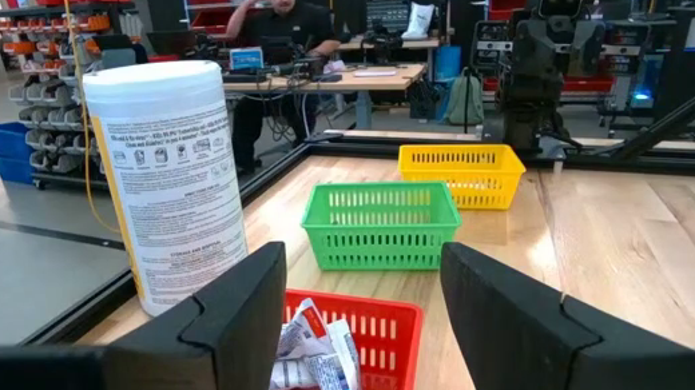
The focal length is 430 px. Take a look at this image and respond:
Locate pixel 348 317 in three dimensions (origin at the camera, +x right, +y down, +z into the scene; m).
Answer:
(0.000, 0.086, 0.305)

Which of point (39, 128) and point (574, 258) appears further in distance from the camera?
point (39, 128)

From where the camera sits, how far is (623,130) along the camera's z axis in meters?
3.572

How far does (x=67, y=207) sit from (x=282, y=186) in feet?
8.993

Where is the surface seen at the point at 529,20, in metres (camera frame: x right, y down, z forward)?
(0.207, -0.199, 0.498)

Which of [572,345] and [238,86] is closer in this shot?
[572,345]

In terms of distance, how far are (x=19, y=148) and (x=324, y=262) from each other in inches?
142.22

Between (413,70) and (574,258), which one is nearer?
(574,258)

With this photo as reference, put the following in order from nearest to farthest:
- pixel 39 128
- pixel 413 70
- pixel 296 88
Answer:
1. pixel 296 88
2. pixel 413 70
3. pixel 39 128

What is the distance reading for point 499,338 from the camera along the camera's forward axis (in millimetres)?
79

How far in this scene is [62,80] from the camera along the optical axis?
2.678 metres

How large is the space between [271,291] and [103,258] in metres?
2.418

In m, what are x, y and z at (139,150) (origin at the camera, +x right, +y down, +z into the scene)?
(-0.152, -0.033, 0.309)

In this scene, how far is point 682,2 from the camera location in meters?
3.509

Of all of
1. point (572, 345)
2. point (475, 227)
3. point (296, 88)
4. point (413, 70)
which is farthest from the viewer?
point (413, 70)

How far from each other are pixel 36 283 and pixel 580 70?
91.20 inches

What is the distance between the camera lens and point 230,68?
7.945ft

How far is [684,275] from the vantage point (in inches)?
16.16

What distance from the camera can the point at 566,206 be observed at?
21.91 inches

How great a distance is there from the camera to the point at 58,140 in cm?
287.0

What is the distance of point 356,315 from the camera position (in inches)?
11.93

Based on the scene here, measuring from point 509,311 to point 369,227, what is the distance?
333mm

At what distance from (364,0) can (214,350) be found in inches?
196.04
